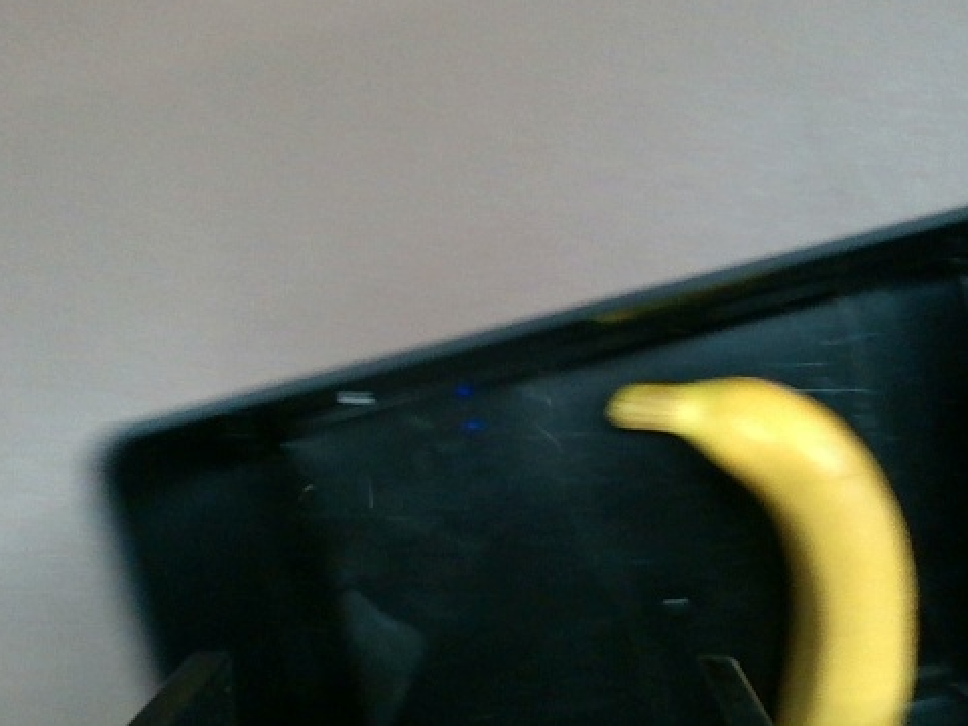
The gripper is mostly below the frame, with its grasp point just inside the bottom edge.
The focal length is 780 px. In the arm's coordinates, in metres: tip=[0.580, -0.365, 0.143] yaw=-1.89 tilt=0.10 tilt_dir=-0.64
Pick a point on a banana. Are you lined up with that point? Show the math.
Banana: at (769, 434)
Spot straight below the gripper: (475, 566)
Gap right in the image: about 0.103 m
Gap up in the image: about 0.051 m
Image right, in the arm's axes = (cos(yaw), sin(yaw)) = (cos(-1.89), sin(-1.89)) = (-0.314, -0.949)
Image up, in the arm's axes = (-sin(yaw), cos(yaw)) = (0.949, -0.314)
Move = gap right * image right + gap up * image up = 0.103 * (-0.314, -0.949) + 0.051 * (0.949, -0.314) = (0.016, -0.114) m
Goal = tip + move = (0.580, -0.365) + (0.016, -0.114) = (0.596, -0.479) m
Distance to move = sqrt(0.016^2 + (-0.114)^2) = 0.115 m
Lined up (within 0.02 m)? 0.115 >= 0.02, so no
